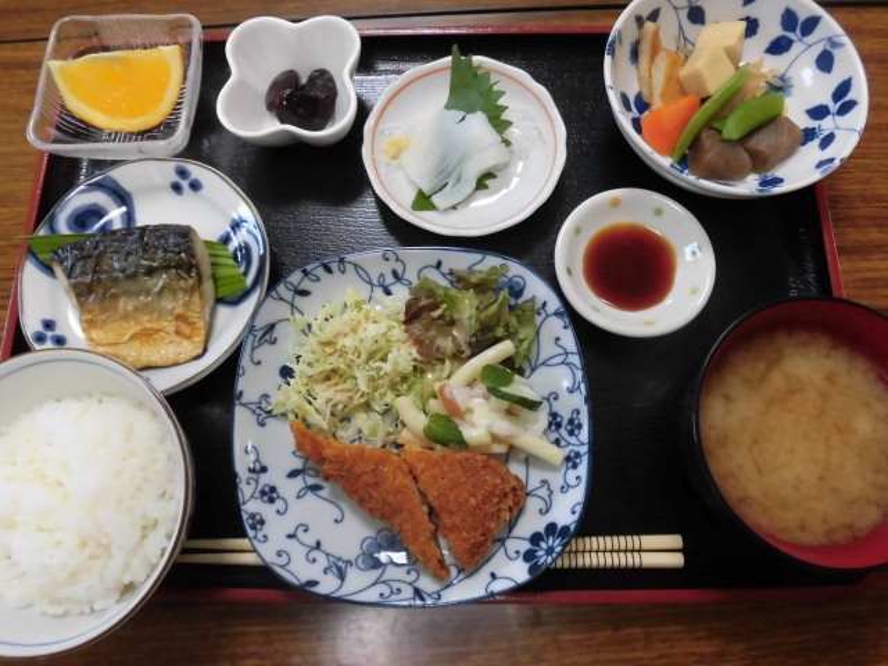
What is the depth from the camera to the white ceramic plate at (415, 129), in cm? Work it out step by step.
Edge pixels: (361, 147), (567, 147)
Physical size across the line of sight ≈ 11.1 cm
Apparent size = 567 - 361 = 206 px
Focal length ≈ 620 px
Depth = focal length · physical size / apparent size = 620 · 11.1 / 206 = 33.4 cm
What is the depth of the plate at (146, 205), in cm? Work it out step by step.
Edge pixels: (18, 276), (268, 276)
Physical size across the line of sight ≈ 12.8 cm
Apparent size = 268 - 18 = 250 px
Depth = focal length · physical size / apparent size = 620 · 12.8 / 250 = 31.7 cm
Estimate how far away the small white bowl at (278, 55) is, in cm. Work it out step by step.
Edge pixels: (216, 100), (357, 100)
Physical size across the line of sight ≈ 7.6 cm
Apparent size = 357 - 216 = 141 px
Depth = focal length · physical size / apparent size = 620 · 7.6 / 141 = 33.4 cm
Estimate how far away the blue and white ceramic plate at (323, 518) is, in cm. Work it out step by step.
Edge pixels: (233, 425), (591, 425)
Physical size across the line of sight ≈ 17.2 cm
Apparent size = 591 - 233 = 358 px
Depth = focal length · physical size / apparent size = 620 · 17.2 / 358 = 29.8 cm
